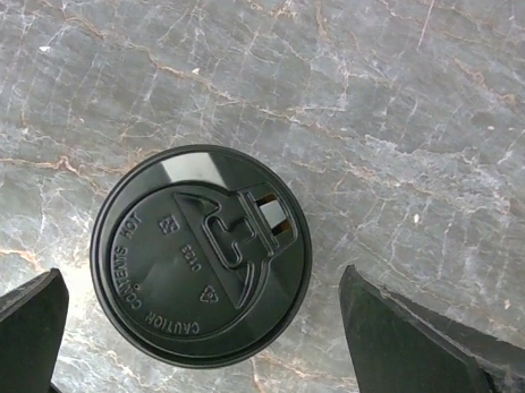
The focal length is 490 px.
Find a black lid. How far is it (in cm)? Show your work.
Pixel: (201, 235)
Edges: (197, 366), (206, 146)
Apparent size = sqrt((206 - 197)^2 + (366 - 146)^2) = 220 px
Actual size: about 8.6 cm
Distance from the camera = focal length * actual size / apparent size = 490 * 8.6 / 220 = 19.2 cm
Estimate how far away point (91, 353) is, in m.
0.308
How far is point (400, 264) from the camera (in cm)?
29.9
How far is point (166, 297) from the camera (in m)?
0.186
